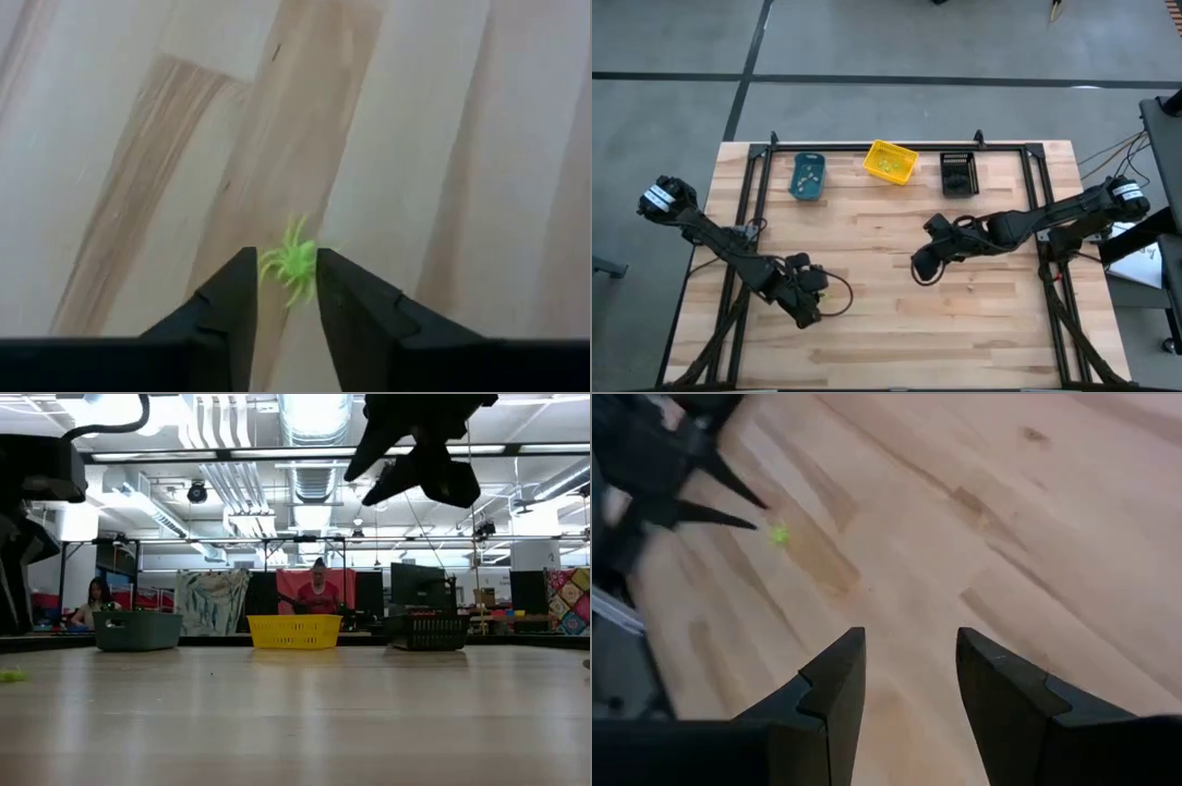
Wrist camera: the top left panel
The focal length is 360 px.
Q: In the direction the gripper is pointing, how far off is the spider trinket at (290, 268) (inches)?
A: About 1.0 in.
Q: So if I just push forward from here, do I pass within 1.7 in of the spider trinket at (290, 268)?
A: Yes.
